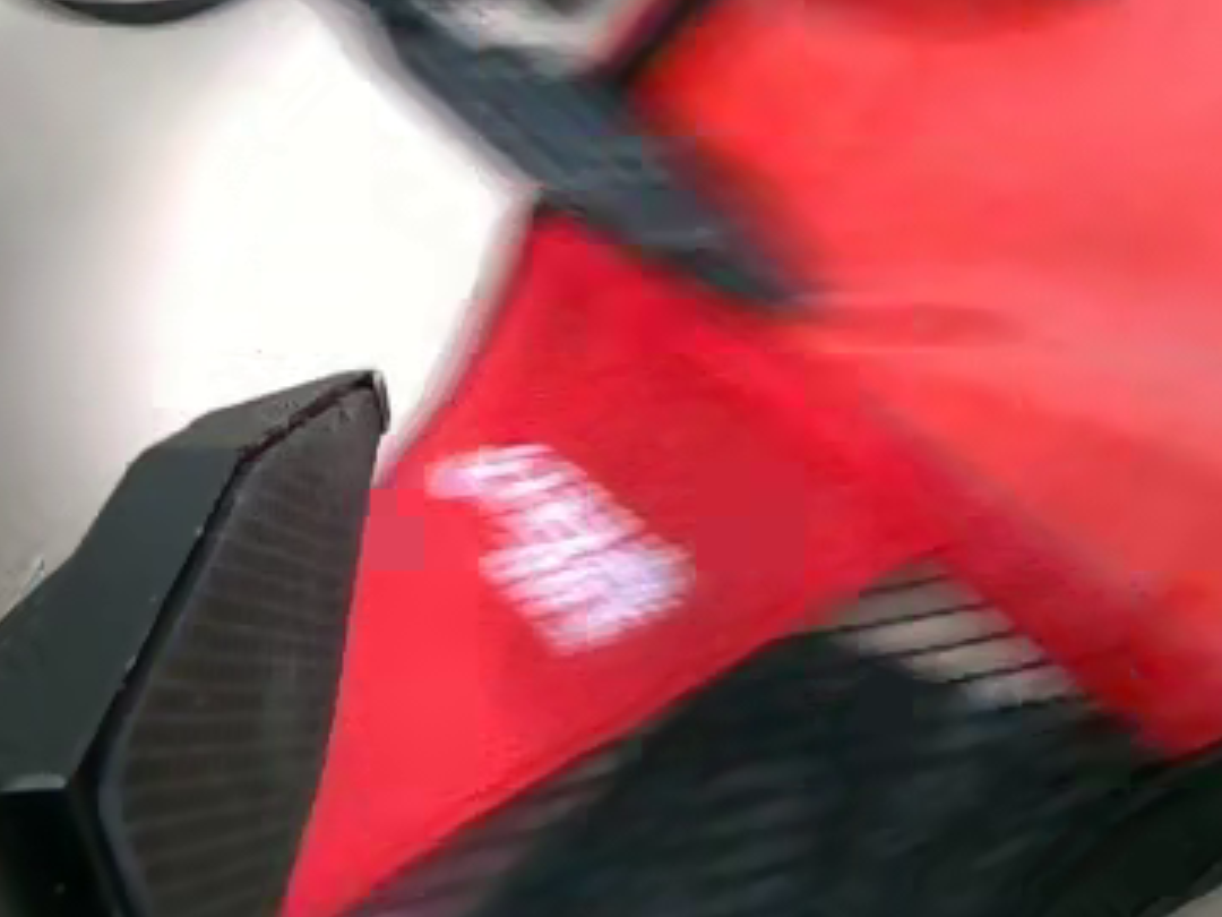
<question>wondering how long the white logo is</question>
<answer>About 3.4 centimeters</answer>
<question>need width of the white logo</question>
<answer>About 2.0 centimeters</answer>
<question>distance camera the white logo</question>
<answer>About 19.1 centimeters</answer>
